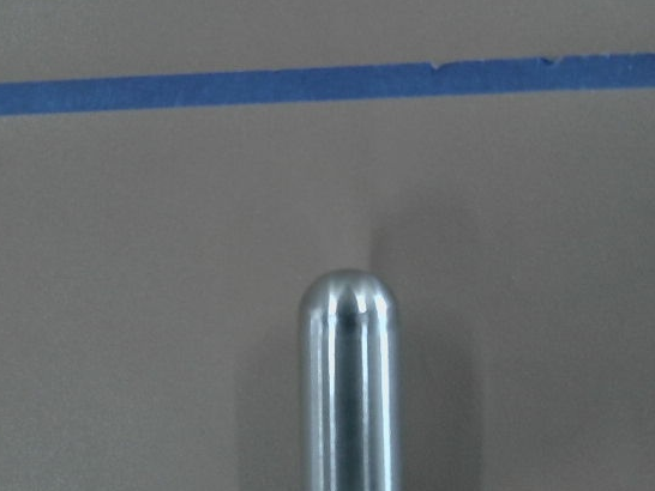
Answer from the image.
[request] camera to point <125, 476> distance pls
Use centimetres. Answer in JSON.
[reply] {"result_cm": 16.8}
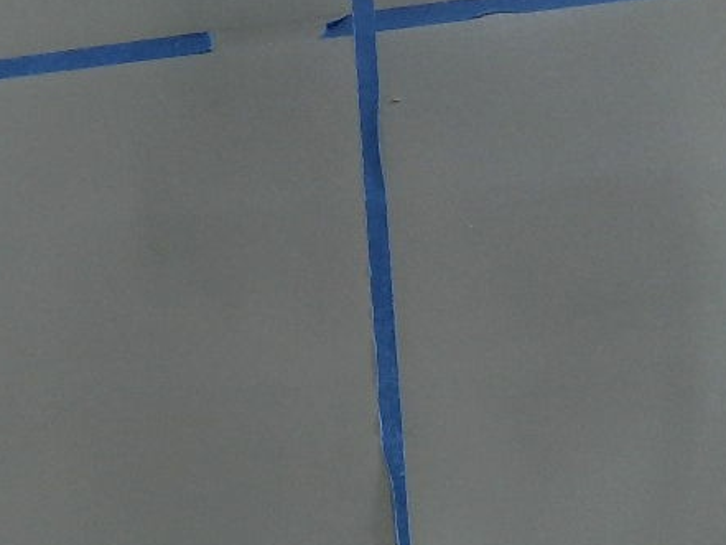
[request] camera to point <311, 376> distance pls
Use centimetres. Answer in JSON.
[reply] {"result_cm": 34.2}
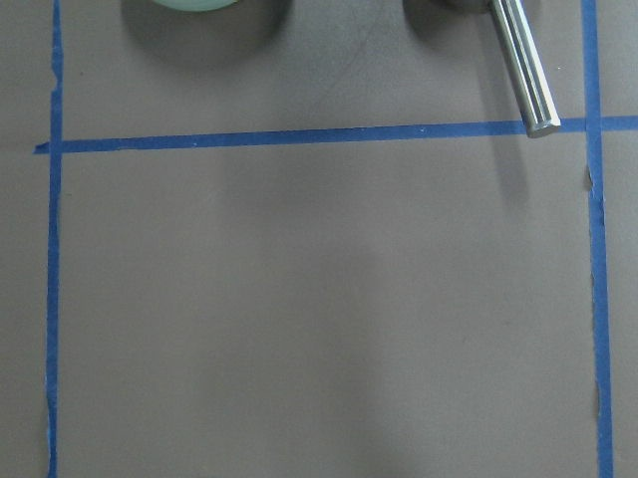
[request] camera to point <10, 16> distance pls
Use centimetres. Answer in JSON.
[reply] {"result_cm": 37.0}
